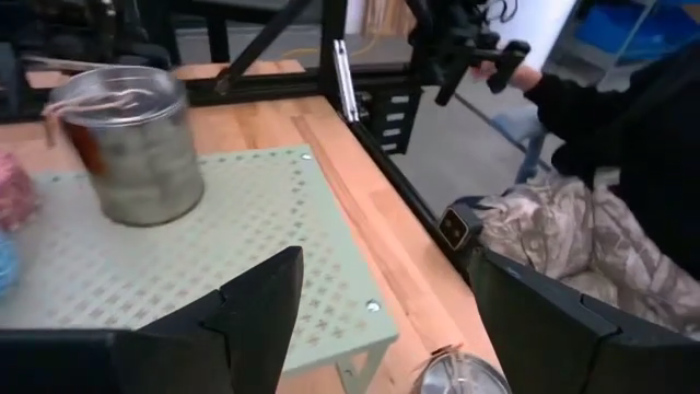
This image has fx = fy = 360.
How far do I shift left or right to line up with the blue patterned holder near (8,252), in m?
0.22 left
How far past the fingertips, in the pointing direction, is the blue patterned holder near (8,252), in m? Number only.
0.09
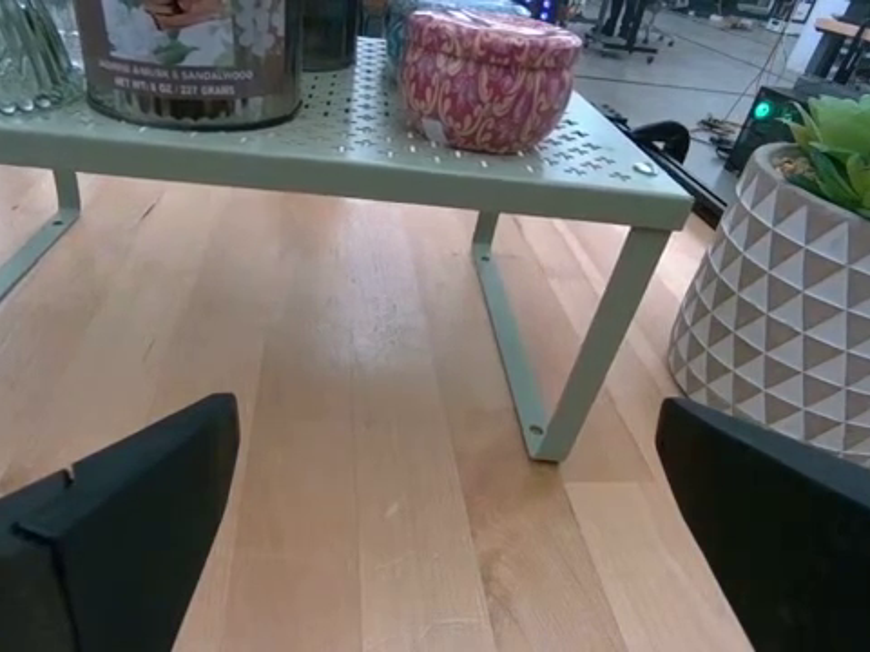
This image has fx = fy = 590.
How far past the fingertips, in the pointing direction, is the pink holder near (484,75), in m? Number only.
0.11
